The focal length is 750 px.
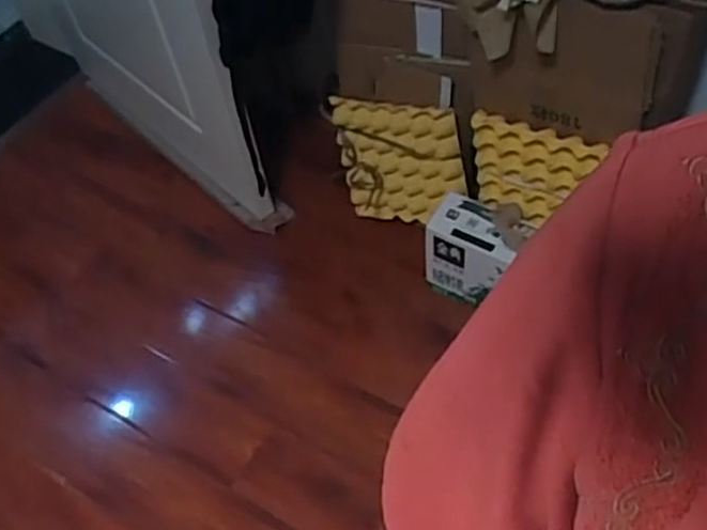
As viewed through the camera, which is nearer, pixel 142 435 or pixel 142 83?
pixel 142 435

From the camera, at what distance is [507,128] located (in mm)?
1364

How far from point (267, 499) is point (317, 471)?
0.339 ft

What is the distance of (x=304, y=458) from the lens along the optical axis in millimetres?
1443

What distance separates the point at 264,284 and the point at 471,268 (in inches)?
24.97

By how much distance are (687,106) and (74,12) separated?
153.8 cm

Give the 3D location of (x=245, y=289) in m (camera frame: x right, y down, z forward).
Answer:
(-0.279, 0.062, 1.950)

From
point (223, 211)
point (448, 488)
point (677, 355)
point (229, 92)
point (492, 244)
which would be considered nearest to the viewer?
point (677, 355)

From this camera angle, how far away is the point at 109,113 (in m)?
2.058

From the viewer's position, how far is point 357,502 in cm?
138.2

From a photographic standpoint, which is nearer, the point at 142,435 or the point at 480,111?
the point at 480,111

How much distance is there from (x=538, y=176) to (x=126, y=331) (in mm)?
937

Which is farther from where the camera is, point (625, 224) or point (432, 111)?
point (432, 111)

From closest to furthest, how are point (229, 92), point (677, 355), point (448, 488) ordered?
point (677, 355)
point (448, 488)
point (229, 92)

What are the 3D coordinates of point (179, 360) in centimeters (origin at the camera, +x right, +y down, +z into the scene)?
(-38.2, 21.0, 166.0)

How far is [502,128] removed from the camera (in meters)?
1.368

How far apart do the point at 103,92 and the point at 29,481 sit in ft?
3.427

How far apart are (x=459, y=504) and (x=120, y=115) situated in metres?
1.916

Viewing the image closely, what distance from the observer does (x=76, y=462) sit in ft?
4.819

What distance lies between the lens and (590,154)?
130.6cm

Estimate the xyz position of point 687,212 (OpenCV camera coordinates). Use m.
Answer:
(0.098, -0.016, 0.215)

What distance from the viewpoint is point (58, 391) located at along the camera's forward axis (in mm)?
1567

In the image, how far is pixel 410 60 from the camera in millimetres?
1466
